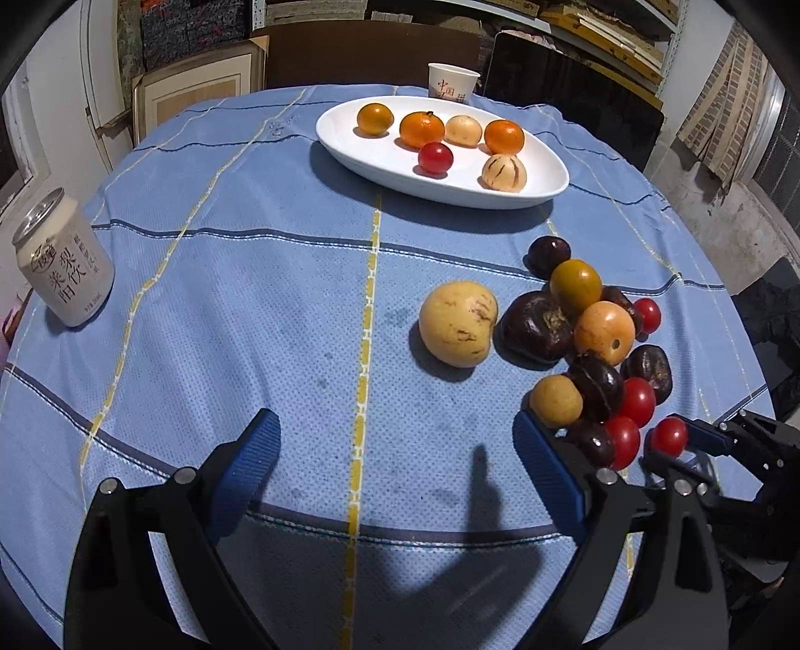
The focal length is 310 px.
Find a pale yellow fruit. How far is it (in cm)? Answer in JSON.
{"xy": [459, 312], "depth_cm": 13.5}
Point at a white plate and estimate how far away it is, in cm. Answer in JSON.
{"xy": [545, 177], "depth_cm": 26.6}
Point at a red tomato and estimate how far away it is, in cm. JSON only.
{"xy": [623, 432], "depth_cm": 12.2}
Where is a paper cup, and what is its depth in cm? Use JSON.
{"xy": [448, 82], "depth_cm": 30.6}
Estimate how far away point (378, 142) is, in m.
0.278
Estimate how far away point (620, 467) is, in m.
0.119
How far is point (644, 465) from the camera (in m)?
0.135
